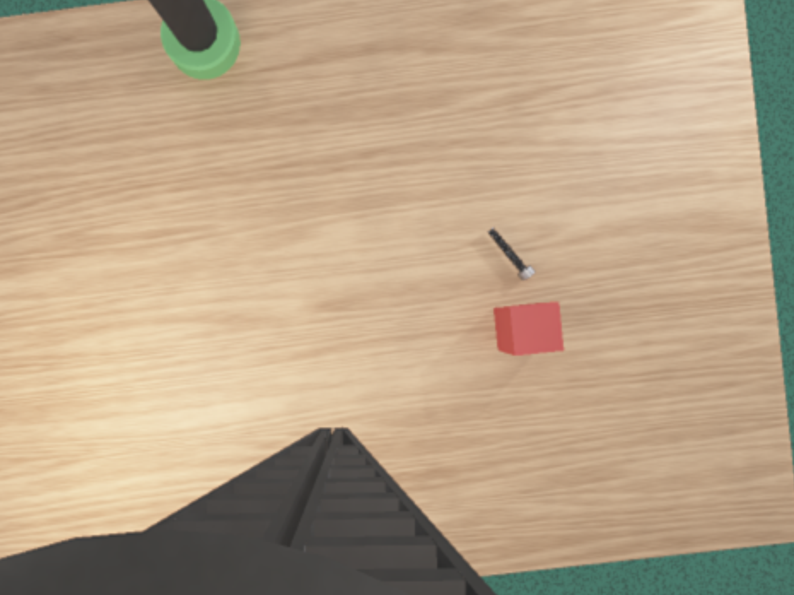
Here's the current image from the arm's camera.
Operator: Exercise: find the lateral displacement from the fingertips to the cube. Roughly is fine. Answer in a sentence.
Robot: Compared with the fingertips, the cube sits off to the side by 7 inches to the right.
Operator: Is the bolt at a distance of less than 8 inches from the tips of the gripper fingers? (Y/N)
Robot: N
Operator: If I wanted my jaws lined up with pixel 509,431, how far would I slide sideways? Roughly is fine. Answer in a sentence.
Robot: The off-center distance of pixel 509,431 from the gripper centerline is 7 inches to the right.
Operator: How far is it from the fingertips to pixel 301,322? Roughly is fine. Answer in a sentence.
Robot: Pixel 301,322 is located 13 inches from the end effector's fingertips.
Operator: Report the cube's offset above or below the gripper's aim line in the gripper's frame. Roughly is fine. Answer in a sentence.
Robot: Viewed through the wrist-mounted camera, the cube is displaced vertically from the gripper's boresight by 1 inch up.
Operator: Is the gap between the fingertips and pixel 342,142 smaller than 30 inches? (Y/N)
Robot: Y
